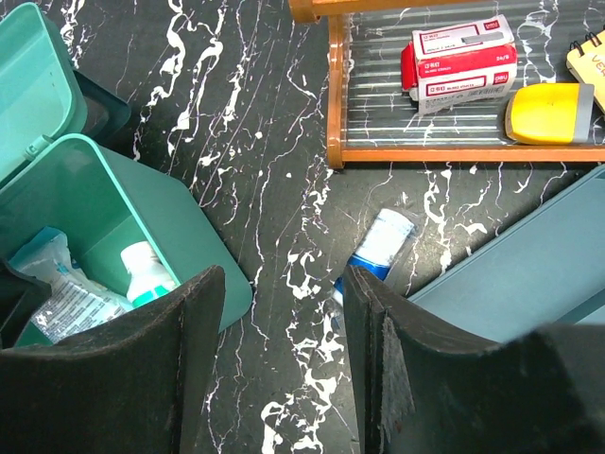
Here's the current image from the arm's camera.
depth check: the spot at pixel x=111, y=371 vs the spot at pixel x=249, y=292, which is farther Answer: The spot at pixel x=249, y=292 is farther.
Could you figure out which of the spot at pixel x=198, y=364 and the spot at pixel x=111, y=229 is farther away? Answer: The spot at pixel x=111, y=229, it's more distant.
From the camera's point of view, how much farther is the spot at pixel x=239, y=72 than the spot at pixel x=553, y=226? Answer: The spot at pixel x=239, y=72 is farther by 0.070 metres.
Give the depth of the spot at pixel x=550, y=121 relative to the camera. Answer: The spot at pixel x=550, y=121 sits about 0.269 metres away.
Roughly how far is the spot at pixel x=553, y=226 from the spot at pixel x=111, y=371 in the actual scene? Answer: Best guess: 0.317 metres.
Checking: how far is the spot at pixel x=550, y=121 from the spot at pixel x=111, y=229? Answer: I get 0.390 metres.
